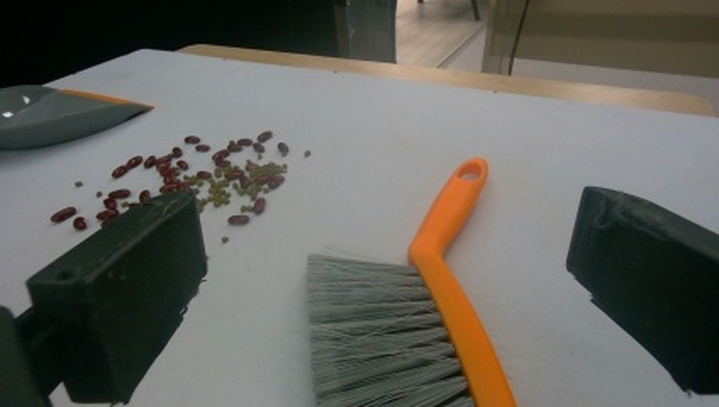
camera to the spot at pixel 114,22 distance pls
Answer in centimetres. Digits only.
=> 107
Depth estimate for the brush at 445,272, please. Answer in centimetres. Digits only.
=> 20
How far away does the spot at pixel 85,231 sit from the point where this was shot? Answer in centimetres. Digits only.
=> 27
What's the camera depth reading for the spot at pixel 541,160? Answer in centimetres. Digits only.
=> 29
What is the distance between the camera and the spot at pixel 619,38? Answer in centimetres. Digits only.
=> 121
